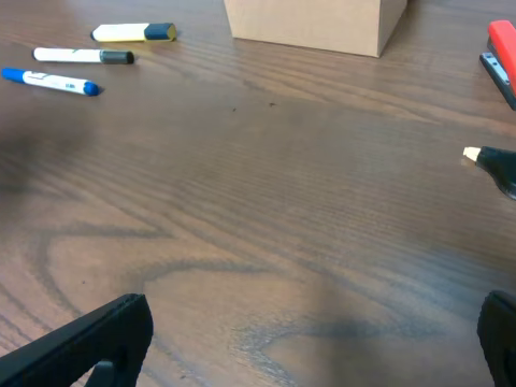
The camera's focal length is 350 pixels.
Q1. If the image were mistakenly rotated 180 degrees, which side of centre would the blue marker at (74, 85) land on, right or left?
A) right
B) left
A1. A

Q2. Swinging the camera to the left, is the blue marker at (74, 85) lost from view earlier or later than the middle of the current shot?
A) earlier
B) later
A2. B

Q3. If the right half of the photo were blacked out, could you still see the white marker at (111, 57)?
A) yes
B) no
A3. A

